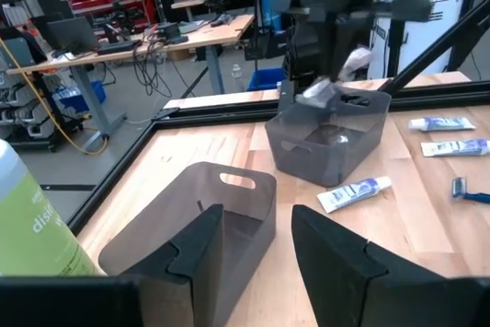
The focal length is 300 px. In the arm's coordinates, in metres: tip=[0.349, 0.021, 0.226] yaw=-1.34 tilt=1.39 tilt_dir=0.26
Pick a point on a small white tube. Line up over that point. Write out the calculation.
Small white tube: pixel (347, 194)
Where the gripper would land: below the picture
Gap right in the picture ≈ 0.121 m
Gap up in the picture ≈ 0.260 m
Picture right, in the arm's axes = (cos(yaw), sin(yaw)) = (cos(-1.34), sin(-1.34)) = (0.229, -0.973)
Picture up, in the arm's axes = (-sin(yaw), cos(yaw)) = (0.973, 0.229)
Move = gap right · picture right + gap up · picture up = 0.121 · (0.229, -0.973) + 0.260 · (0.973, 0.229) = (0.281, -0.058) m
Goal = tip + move = (0.349, 0.021) + (0.281, -0.058) = (0.630, -0.037) m
Distance to move = √(0.281² + (-0.058)²) = 0.287 m
Lined up to begin with (within 0.02 m)? 0.287 ≥ 0.02, so no
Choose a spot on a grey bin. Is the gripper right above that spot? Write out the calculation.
Grey bin: pixel (331, 147)
Where the gripper would land: below the picture
Gap right in the picture ≈ 0.105 m
Gap up in the picture ≈ 0.287 m
Picture right, in the arm's axes = (cos(yaw), sin(yaw)) = (cos(-1.34), sin(-1.34)) = (0.229, -0.973)
Picture up, in the arm's axes = (-sin(yaw), cos(yaw)) = (0.973, 0.229)
Move = gap right · picture right + gap up · picture up = 0.105 · (0.229, -0.973) + 0.287 · (0.973, 0.229) = (0.303, -0.036) m
Goal = tip + move = (0.349, 0.021) + (0.303, -0.036) = (0.652, -0.015) m
Distance to move = √(0.303² + (-0.036)²) = 0.305 m
Lined up (within 0.02 m)? 0.305 ≥ 0.02, so no
